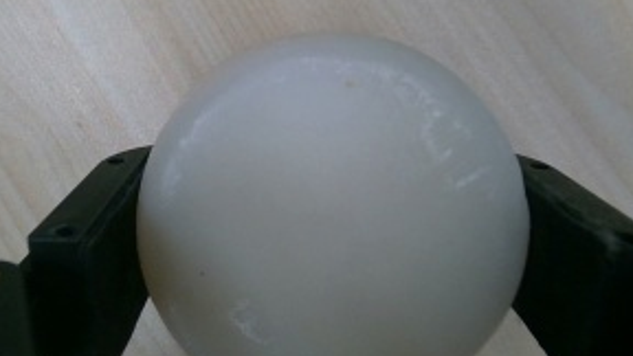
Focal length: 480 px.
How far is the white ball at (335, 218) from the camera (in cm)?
7.7
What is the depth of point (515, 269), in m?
0.076
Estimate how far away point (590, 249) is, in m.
0.068
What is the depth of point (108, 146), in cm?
14.5
